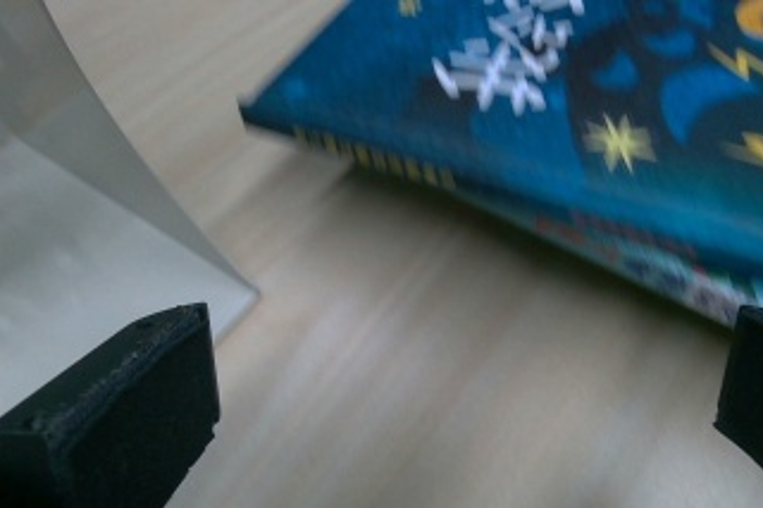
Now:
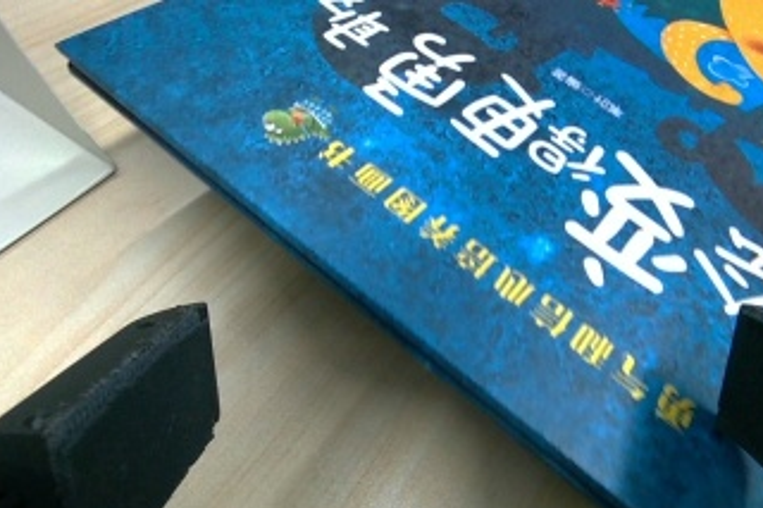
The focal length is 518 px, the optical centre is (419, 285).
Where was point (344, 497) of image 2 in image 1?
out of view
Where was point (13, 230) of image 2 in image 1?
hidden
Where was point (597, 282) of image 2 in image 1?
out of view
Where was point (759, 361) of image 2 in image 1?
on the gripper
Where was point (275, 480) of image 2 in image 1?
out of view
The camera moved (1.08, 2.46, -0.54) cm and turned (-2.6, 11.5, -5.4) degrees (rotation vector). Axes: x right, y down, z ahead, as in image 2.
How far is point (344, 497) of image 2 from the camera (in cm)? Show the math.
Same point in image 1: out of view, so can't triangulate
Depth ≈ 12.1 cm
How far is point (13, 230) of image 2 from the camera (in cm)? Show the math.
Same point in image 1: hidden, so can't triangulate
Depth ≈ 13.8 cm
